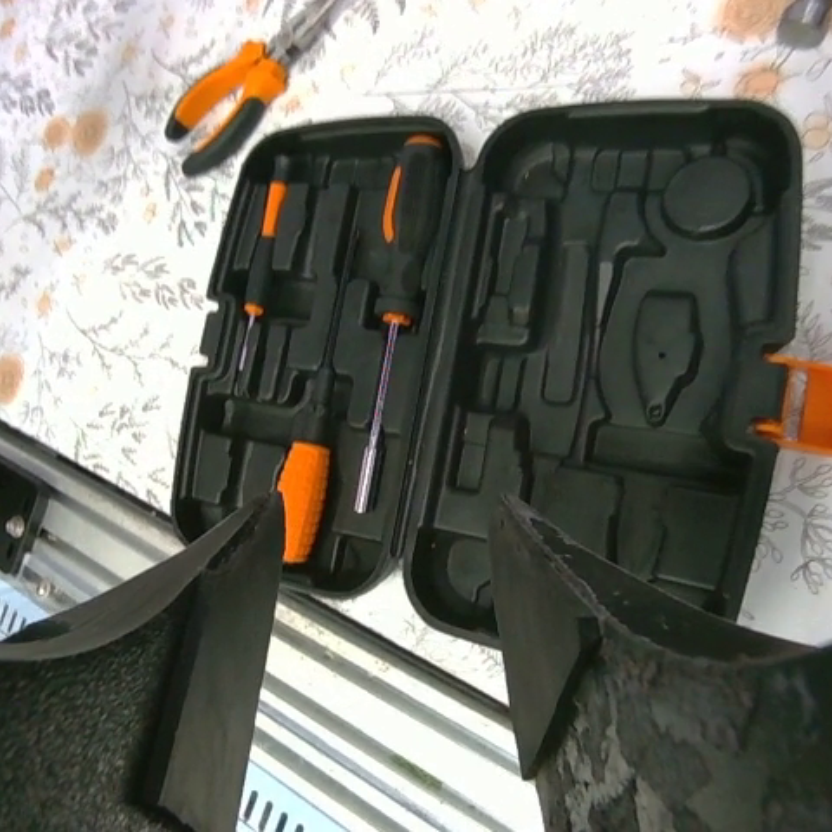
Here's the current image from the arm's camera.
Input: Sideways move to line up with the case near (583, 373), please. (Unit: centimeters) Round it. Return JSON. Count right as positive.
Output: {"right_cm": 9}
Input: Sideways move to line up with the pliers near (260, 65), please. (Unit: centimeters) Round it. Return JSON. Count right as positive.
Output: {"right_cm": -8}
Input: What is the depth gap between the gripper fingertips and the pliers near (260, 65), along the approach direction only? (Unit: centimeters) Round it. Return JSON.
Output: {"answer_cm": 37}
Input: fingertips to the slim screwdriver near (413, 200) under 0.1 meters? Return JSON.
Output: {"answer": false}
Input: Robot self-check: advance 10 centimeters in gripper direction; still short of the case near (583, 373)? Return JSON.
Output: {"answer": true}
